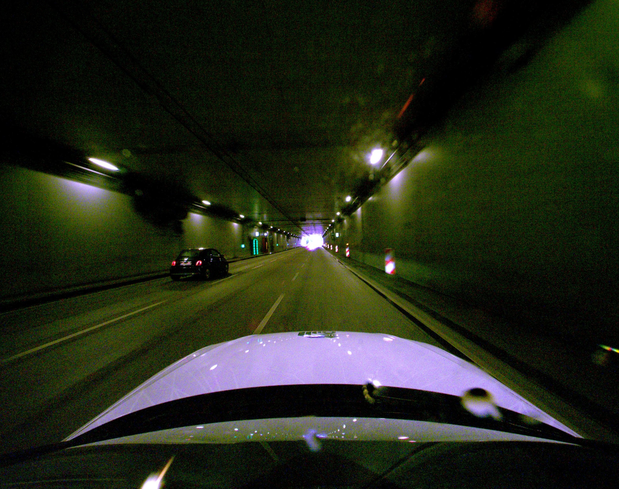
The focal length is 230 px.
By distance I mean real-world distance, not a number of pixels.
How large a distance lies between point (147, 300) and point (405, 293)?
24.4ft

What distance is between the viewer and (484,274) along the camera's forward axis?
4.61 m

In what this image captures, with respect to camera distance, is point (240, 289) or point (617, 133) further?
point (240, 289)

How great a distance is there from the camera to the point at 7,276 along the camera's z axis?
6816 mm

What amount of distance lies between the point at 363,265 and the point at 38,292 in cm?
1378

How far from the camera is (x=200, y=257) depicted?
33.9 ft

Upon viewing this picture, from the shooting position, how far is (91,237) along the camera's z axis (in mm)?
9427

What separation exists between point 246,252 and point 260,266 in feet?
45.4

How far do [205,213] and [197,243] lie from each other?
2893 millimetres

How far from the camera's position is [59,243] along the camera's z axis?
8.24 m

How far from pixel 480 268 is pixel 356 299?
299cm

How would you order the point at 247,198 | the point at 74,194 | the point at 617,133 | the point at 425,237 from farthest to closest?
1. the point at 247,198
2. the point at 74,194
3. the point at 425,237
4. the point at 617,133

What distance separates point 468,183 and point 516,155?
3.91ft

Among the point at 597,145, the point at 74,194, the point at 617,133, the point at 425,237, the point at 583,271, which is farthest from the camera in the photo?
the point at 74,194

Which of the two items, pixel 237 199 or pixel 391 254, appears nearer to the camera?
pixel 391 254

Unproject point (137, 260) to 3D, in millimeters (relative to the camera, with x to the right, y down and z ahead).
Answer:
(-8962, 886, 11750)

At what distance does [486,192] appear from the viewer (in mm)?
4508

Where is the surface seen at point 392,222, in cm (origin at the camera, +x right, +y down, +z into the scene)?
(343, -87, 1016)

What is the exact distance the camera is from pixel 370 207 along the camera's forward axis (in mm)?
14243

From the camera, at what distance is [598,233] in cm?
275

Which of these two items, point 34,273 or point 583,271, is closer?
point 583,271

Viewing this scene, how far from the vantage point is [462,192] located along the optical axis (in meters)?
5.23

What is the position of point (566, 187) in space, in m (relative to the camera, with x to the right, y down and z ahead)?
(3.35, -0.73, 3.07)
